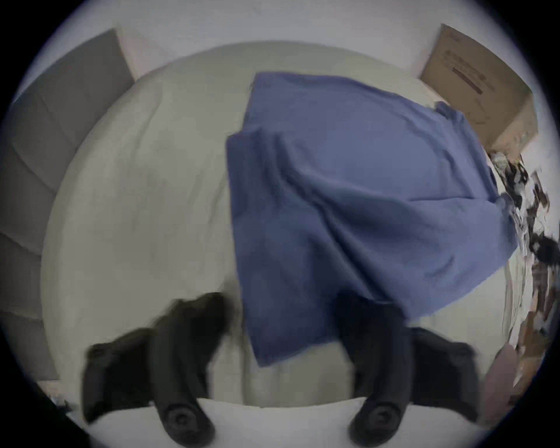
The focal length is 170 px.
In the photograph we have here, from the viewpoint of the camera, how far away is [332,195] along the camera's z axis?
0.13m

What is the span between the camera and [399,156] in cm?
15.6

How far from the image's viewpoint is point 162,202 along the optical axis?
0.410 feet

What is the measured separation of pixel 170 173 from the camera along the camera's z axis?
0.14m

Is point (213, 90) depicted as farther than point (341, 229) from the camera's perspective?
Yes

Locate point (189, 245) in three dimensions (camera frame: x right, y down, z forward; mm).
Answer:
(-69, 16, 113)

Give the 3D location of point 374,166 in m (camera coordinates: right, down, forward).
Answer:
(0.098, -0.060, 0.148)

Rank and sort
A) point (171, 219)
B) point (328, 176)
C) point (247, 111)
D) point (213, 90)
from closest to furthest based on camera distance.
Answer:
point (171, 219)
point (328, 176)
point (247, 111)
point (213, 90)

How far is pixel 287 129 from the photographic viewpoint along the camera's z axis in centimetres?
16.2

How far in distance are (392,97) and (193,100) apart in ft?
1.14

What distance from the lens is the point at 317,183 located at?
135 mm

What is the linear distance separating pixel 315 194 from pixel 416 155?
0.539ft

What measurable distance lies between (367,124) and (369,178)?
0.10 metres

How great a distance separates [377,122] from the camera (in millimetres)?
177

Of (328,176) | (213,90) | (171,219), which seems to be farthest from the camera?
(213,90)

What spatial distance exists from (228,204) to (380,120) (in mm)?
234

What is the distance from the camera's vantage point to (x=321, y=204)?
0.13m

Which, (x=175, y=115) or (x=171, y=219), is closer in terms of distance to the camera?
(x=171, y=219)

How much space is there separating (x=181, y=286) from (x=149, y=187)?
106 mm

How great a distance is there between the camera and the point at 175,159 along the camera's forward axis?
142mm

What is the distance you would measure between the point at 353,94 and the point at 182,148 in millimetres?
269

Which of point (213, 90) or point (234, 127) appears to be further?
point (213, 90)

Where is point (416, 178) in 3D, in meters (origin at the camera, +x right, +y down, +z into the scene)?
(0.158, -0.054, 0.144)
